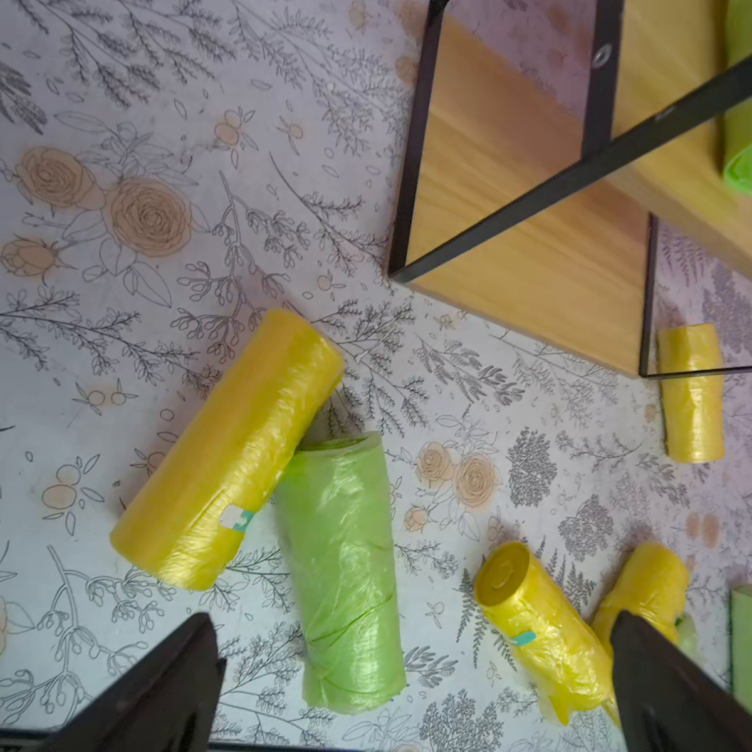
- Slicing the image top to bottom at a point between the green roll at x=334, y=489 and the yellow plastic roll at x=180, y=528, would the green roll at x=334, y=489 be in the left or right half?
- Right.
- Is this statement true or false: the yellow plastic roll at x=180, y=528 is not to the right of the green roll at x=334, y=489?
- True.
